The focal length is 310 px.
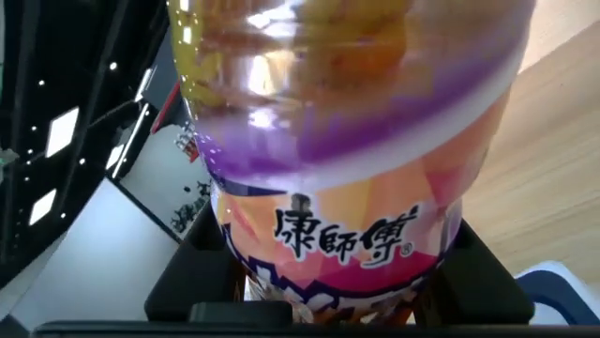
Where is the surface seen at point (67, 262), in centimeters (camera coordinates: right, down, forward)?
(-53.8, 21.6, 71.4)

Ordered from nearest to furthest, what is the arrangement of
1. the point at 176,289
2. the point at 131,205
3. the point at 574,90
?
the point at 176,289 < the point at 574,90 < the point at 131,205

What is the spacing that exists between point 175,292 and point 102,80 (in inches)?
166.12

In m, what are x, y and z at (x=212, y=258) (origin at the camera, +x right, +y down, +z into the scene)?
(-0.022, 0.022, 0.078)

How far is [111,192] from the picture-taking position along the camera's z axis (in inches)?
24.12

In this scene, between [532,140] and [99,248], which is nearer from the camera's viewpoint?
[532,140]

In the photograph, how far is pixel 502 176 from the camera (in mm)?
318

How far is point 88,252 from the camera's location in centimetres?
69.9

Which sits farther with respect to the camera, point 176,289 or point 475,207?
point 475,207

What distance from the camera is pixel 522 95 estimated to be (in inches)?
14.57

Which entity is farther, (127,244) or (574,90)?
(127,244)

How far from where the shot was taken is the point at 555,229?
24.2 centimetres

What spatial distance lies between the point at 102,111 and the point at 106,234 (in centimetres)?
391.8

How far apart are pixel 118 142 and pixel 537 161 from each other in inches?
210.46

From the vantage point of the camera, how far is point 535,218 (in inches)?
10.29

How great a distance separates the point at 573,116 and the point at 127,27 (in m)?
4.011

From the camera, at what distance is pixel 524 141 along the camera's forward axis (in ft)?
1.056

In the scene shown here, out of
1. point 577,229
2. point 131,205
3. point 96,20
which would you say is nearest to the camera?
point 577,229

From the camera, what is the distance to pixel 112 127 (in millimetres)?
4333

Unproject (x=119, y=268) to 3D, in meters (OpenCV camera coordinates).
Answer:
(-0.416, 0.228, 0.712)

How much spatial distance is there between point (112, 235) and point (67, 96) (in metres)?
3.303

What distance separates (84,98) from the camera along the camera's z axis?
3418 millimetres

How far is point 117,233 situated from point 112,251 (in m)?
0.058
